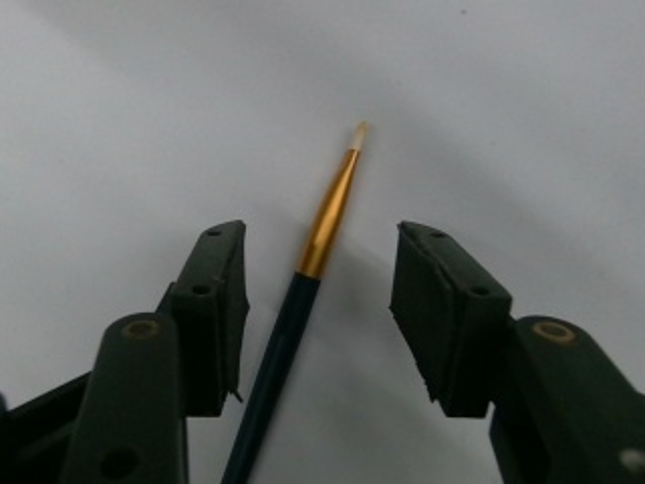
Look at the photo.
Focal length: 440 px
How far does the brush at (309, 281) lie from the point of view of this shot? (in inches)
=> 4.6 in.
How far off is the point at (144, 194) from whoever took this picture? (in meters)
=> Roughly 0.121 m from the viewpoint.
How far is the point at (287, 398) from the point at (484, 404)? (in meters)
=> They're about 0.062 m apart.
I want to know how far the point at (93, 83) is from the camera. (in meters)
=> Estimated at 0.120 m.
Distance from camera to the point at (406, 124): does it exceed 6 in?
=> No.
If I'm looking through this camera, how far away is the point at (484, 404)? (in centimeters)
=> The camera is 8.0 cm from the point at (484, 404).
